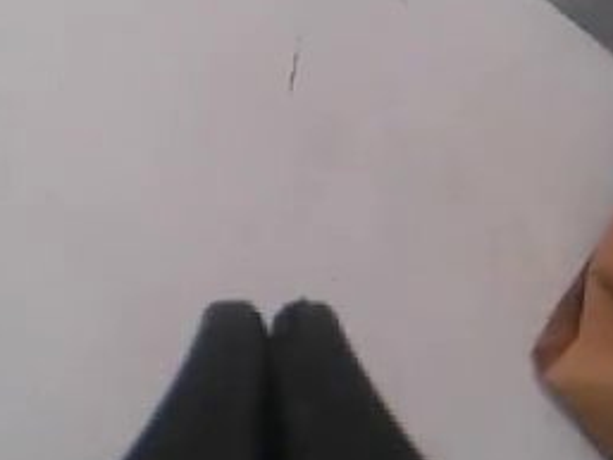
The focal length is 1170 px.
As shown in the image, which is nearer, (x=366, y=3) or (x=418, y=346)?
(x=418, y=346)

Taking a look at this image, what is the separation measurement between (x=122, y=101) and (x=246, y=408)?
0.320 meters

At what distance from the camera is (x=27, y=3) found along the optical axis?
0.400 metres

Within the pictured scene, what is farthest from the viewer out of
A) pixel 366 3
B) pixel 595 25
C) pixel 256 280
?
pixel 595 25

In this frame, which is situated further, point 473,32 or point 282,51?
point 473,32

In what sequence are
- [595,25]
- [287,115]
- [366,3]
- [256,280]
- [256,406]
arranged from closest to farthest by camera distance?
[256,406] < [256,280] < [287,115] < [366,3] < [595,25]

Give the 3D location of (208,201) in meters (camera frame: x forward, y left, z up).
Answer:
(0.405, 0.034, 0.010)

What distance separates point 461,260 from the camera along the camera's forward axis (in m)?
0.494

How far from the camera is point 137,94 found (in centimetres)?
41.3

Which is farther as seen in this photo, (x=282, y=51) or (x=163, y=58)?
(x=282, y=51)

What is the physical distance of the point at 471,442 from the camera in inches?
16.86

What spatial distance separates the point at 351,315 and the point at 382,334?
14mm

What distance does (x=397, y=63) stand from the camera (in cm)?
56.2

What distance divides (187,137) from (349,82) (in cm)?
12.3

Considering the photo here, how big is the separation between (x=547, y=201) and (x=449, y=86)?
0.238 feet

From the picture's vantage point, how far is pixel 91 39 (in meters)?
0.413

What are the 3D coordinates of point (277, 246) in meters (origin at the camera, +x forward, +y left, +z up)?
(0.417, 0.010, -0.006)

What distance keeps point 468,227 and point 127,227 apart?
0.628 feet

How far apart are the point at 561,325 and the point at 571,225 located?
3.95 inches

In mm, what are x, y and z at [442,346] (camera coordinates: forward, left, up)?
(449, -50, -43)

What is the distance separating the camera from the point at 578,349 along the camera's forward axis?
475 millimetres

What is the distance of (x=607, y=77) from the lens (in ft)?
2.426

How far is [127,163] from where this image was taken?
15.26 inches
